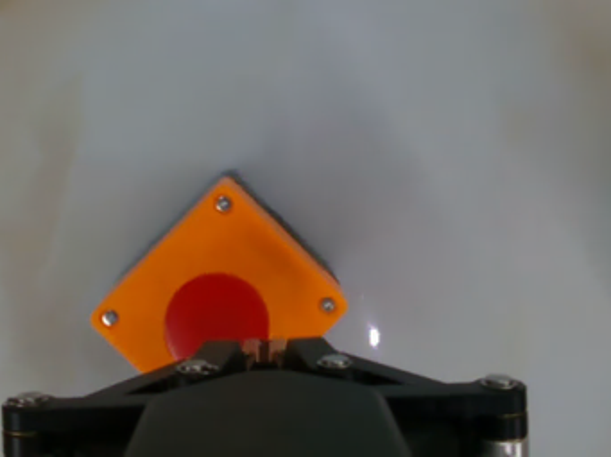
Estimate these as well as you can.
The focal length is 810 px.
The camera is 15 inches above the table.
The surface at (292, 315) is 3 inches above the table.
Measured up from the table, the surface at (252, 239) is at 3 inches.
